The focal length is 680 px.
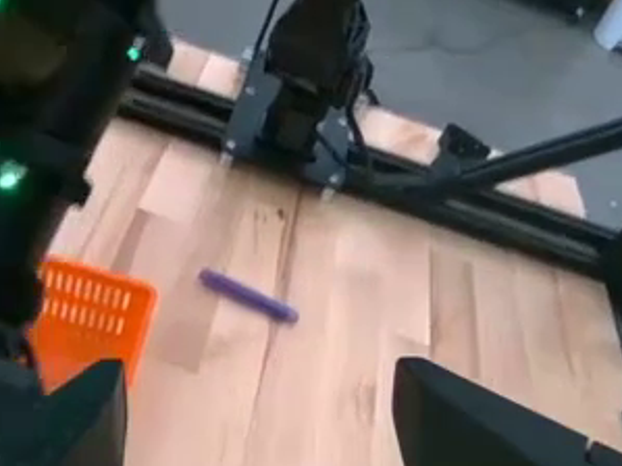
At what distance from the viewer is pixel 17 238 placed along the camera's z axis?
0.22 m

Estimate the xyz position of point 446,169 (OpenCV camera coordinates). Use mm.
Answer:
(132, -63, 714)

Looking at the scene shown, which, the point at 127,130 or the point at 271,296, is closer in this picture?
the point at 271,296

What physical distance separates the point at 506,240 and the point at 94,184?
0.42 meters

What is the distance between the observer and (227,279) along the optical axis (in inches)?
21.82

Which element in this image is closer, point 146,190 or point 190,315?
point 190,315

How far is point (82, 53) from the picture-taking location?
214 mm

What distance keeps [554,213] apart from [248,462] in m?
0.47

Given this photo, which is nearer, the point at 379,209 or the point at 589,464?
the point at 589,464

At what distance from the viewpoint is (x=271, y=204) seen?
65.4 cm

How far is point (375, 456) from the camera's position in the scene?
0.49 meters

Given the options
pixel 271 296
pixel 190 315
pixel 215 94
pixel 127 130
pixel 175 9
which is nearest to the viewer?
pixel 190 315

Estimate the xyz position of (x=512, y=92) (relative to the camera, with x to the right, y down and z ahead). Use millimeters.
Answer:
(822, -580, 3010)

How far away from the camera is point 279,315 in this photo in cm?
55.4

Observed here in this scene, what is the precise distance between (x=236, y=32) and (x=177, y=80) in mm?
1960

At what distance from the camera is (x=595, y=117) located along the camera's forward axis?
3.10 meters

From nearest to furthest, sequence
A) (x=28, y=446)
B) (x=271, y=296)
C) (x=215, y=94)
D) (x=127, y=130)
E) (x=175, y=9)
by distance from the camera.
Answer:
(x=28, y=446) < (x=271, y=296) < (x=127, y=130) < (x=215, y=94) < (x=175, y=9)

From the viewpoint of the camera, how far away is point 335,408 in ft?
1.68

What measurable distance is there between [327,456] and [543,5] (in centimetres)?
385.8

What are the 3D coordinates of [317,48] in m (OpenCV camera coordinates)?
(0.003, -0.156, 0.592)

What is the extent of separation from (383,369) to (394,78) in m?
2.35

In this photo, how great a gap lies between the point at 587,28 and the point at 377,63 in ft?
5.19

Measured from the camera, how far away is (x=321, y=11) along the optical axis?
568 mm
